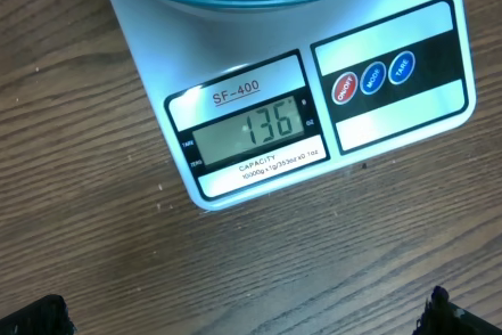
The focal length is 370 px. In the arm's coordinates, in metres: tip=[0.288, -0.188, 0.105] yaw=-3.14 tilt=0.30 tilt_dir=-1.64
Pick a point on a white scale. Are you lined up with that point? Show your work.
White scale: pixel (262, 130)
Going straight down, the gripper lands at: (245, 214)
Error right in the image ≈ 0.008 m
Error up in the image ≈ 0.046 m
Image right, in the arm's axes = (cos(yaw), sin(yaw)) = (cos(-3.14), sin(-3.14)) = (-1.000, -0.002)
Image up, in the arm's axes = (-sin(yaw), cos(yaw)) = (0.002, -1.000)
Move = error right × image right + error up × image up = 0.008 × (-1.000, -0.002) + 0.046 × (0.002, -1.000) = (-0.008, -0.046) m
New position = tip + move = (0.288, -0.188) + (-0.008, -0.046) = (0.280, -0.234) m
Length of the move = √((-0.008)² + (-0.046)²) = 0.047 m
Lined up (within 0.02 m)? 0.047 ≥ 0.02, so no
